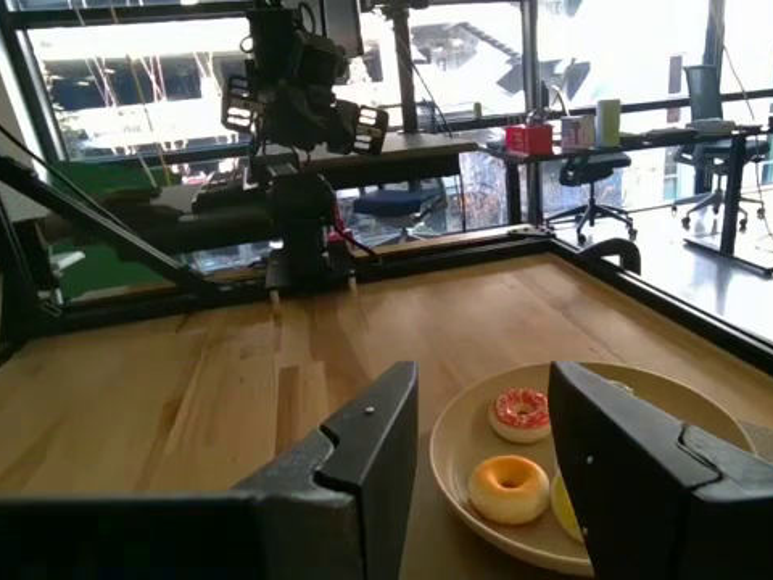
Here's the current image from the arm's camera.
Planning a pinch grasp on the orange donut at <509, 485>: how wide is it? 4.6 centimeters or so.
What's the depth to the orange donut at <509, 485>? I'd estimate 30.9 centimeters.
